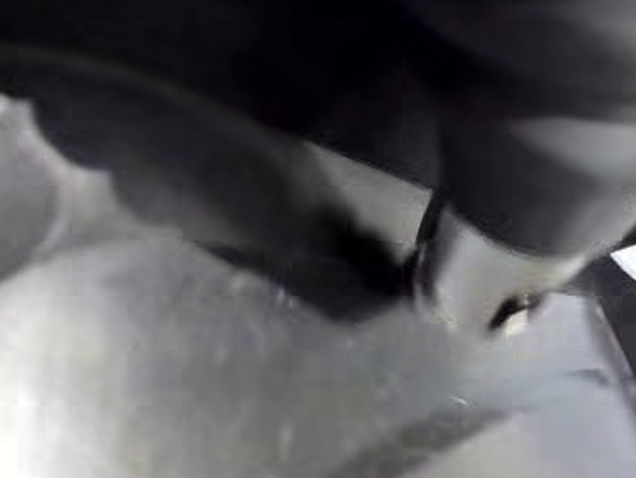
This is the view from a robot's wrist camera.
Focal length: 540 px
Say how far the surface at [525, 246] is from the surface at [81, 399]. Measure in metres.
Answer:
about 0.083 metres
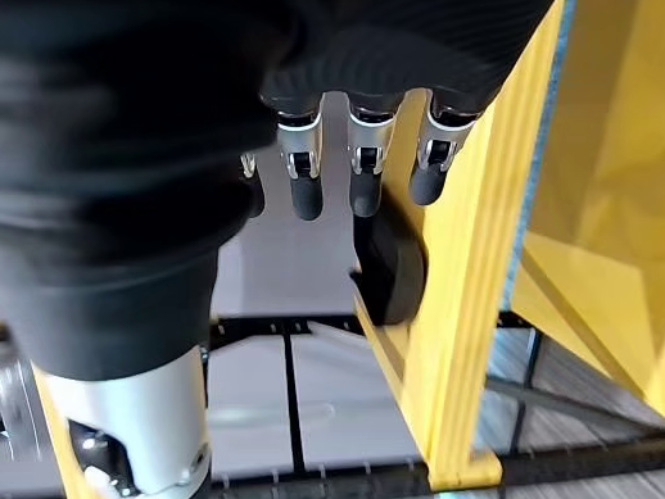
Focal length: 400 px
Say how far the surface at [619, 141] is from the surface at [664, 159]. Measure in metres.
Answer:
about 0.081 metres
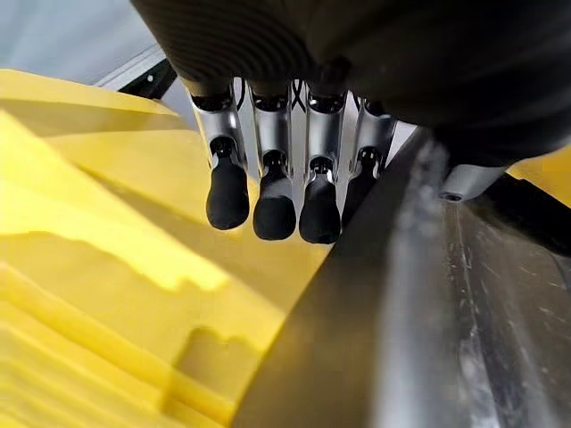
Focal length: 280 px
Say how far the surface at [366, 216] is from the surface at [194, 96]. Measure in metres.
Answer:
about 0.059 metres
